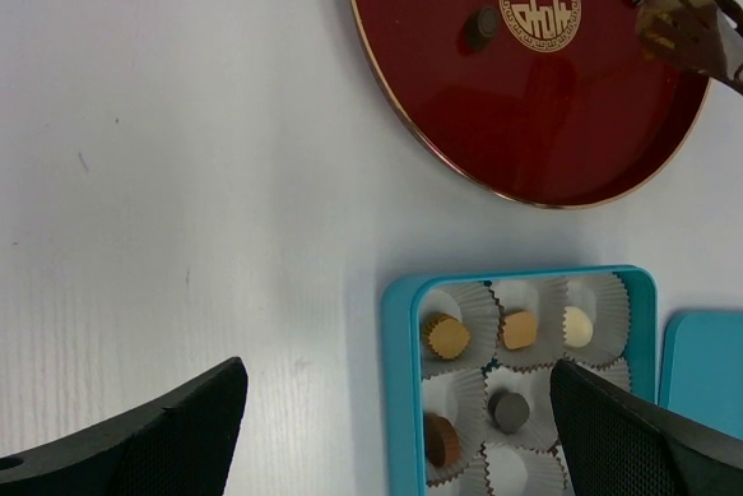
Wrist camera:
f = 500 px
Query: if the hand moves 20 centimetres straight ahead, does it still fall short of the gold round emblem near <544, 24>
Result: Yes.
Query: Would the gripper have to move left or right to meet the lid near <734, 366>?
Result: Right.
Query: Tell me which way, left or right, the TCP should go for the gold round emblem near <544, 24>.
Result: Right.
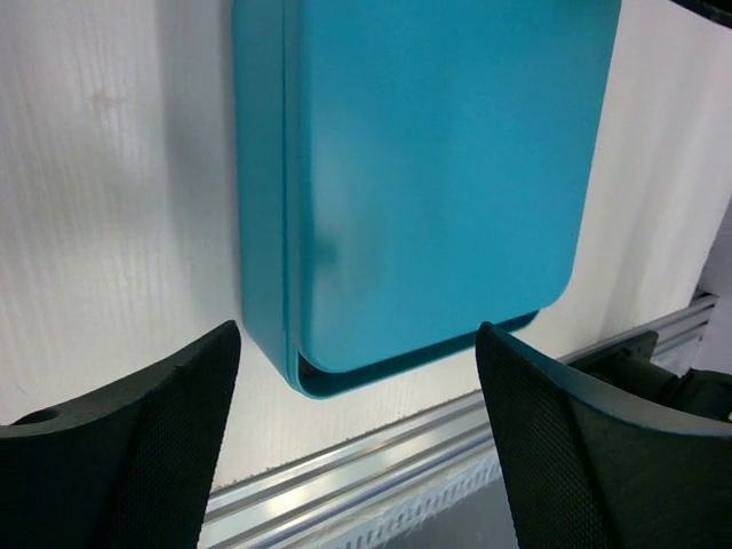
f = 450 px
Query: if the hand moves 13 centimetres straight ahead, does it still fall short of the teal box near <415, 134>
Result: No.
Query: Would the gripper have to move left or right to meet the teal box near <415, 134>?
Result: Right.
